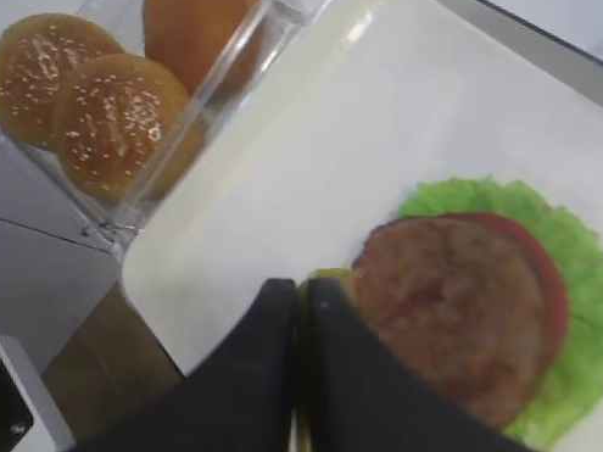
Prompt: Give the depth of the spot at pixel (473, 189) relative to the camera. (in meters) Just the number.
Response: 0.283

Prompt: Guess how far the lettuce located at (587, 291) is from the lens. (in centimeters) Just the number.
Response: 24.9

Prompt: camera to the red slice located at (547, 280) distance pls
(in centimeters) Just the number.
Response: 24.5

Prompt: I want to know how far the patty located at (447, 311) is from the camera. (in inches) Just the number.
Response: 9.9

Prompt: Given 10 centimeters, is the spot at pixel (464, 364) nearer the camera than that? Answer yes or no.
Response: No

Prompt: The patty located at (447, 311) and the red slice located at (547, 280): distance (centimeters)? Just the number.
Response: 4.2

